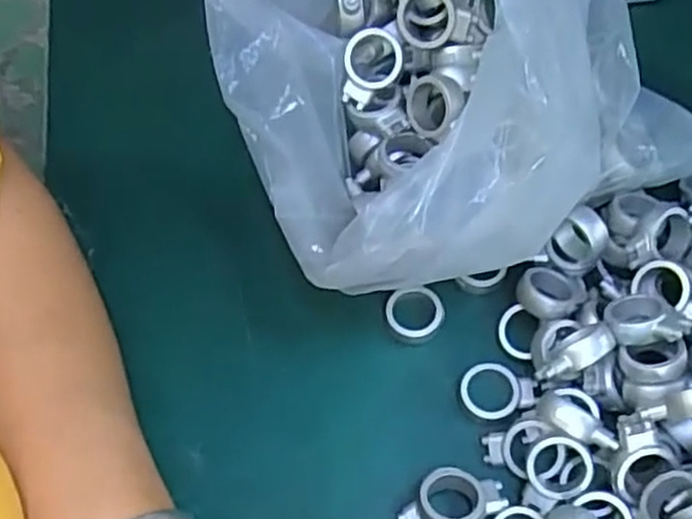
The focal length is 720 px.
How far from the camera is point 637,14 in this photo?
399mm

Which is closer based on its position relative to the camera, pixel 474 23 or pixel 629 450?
pixel 629 450

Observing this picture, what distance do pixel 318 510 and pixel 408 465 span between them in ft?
0.136

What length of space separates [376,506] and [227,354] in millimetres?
95

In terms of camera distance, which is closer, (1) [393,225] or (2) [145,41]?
(1) [393,225]

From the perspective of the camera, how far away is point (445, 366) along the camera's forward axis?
31.4cm

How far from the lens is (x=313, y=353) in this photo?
0.329 metres

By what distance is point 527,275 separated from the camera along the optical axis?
310mm

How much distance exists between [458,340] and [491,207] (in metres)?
0.075

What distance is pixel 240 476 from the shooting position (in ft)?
0.986

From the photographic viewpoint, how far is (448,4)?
0.308 meters

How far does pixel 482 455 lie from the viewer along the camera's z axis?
11.66 inches

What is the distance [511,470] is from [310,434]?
0.286 ft

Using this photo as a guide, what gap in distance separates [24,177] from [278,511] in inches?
6.74

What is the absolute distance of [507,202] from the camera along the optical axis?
267 mm

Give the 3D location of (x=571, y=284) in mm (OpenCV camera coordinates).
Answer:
(102, 11, 318)

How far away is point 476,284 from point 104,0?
0.273m

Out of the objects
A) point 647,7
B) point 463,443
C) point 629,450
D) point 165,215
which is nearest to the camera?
point 629,450

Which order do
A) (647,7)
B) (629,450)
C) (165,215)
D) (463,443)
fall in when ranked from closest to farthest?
1. (629,450)
2. (463,443)
3. (165,215)
4. (647,7)

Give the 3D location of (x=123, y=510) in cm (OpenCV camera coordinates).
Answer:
(-7.2, 8.2, 23.6)

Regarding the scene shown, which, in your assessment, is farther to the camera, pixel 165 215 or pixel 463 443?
pixel 165 215

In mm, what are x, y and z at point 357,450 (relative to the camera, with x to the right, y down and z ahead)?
(5, 82, 305)

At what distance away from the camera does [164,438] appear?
12.11 inches
